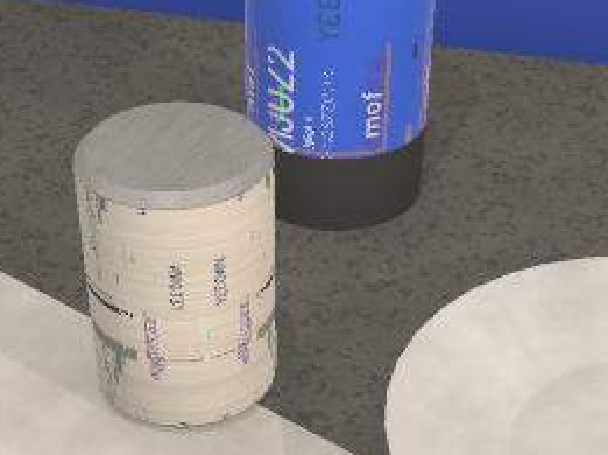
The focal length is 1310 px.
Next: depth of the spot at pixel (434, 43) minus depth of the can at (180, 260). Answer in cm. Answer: 34.0 centimetres
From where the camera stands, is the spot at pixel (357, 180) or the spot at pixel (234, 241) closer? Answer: the spot at pixel (234, 241)
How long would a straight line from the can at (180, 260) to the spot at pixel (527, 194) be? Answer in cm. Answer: 25.4 centimetres
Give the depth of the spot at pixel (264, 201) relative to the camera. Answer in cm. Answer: 47.8 centimetres
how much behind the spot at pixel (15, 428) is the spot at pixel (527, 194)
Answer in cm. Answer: 15.0 centimetres
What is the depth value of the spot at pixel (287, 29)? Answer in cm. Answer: 58.6 centimetres
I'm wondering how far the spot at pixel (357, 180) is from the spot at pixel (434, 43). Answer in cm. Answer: 21.2 centimetres
